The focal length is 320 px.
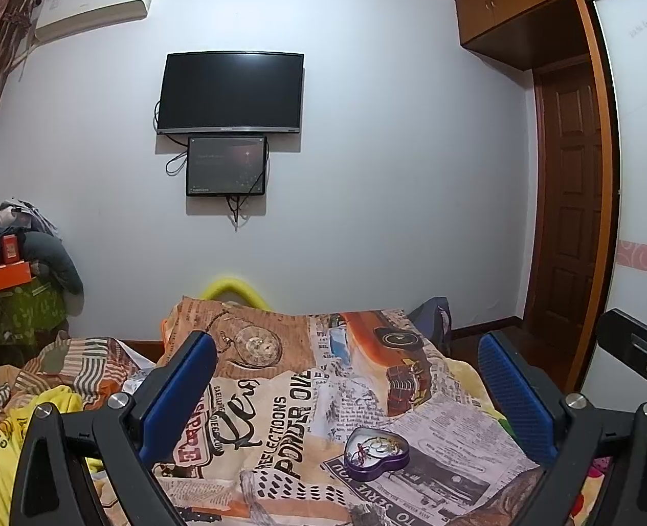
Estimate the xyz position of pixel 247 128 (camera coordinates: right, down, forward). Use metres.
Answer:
(-0.378, -0.645, 1.404)

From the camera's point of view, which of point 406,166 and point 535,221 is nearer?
point 406,166

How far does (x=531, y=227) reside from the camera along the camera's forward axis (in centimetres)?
198.8

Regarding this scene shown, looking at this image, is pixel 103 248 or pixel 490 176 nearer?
pixel 103 248

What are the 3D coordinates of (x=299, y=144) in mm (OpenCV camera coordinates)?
(-128, -610, 1547)

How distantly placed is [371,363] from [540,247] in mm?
1856

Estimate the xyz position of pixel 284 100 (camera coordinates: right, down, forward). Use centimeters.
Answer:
(-20.9, -80.3, 141.4)

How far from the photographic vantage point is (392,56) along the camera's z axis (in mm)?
1539

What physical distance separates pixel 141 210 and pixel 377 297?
4.628 feet

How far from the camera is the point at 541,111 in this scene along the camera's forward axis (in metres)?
1.71

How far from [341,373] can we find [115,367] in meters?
0.78

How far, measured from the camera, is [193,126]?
133.7 centimetres

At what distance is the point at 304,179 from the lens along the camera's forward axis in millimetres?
1591

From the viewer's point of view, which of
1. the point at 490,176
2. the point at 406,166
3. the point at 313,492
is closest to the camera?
the point at 313,492

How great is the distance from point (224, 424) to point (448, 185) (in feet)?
5.85

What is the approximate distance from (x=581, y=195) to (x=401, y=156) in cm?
124.7

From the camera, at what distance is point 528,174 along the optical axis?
194.1 centimetres

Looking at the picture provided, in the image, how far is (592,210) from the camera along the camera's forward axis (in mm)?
1417

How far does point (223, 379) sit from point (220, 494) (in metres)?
0.38

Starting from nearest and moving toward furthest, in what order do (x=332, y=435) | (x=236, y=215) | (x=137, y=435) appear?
(x=137, y=435) < (x=332, y=435) < (x=236, y=215)

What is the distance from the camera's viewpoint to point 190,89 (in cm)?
128.8

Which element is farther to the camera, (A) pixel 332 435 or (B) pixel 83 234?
(B) pixel 83 234

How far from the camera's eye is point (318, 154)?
157.9 cm
